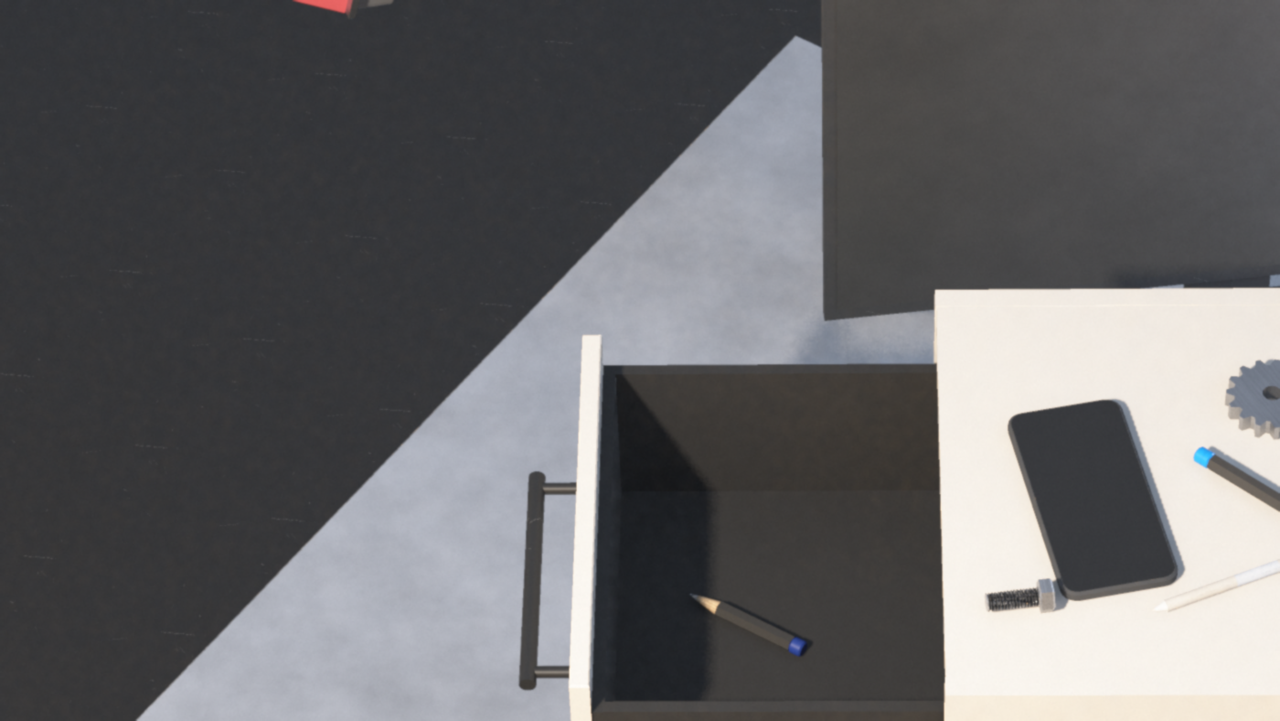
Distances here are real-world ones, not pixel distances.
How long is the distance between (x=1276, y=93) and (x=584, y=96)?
1.41 m

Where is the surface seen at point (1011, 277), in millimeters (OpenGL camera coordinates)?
(254, 57, -3429)

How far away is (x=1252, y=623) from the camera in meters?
2.97

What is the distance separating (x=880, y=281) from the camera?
3.42 m

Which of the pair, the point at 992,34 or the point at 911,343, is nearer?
the point at 992,34

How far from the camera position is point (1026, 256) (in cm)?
341.5

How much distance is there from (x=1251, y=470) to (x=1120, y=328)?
0.14 m

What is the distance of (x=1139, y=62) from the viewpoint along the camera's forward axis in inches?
129.55

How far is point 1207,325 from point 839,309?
0.37 meters

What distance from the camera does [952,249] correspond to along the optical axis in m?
3.40

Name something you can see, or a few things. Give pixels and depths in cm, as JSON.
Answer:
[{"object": "pencil", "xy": [754, 625], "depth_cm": 316.8}]

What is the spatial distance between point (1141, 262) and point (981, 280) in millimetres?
111

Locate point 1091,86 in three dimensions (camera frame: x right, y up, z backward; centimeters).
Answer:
(29.7, 18.1, -330.2)

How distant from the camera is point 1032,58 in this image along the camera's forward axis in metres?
3.28

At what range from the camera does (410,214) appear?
14.956 feet

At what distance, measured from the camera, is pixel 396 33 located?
472.0cm

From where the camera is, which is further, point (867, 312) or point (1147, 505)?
point (867, 312)

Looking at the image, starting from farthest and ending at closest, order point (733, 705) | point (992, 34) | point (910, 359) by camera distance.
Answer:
point (910, 359) → point (992, 34) → point (733, 705)
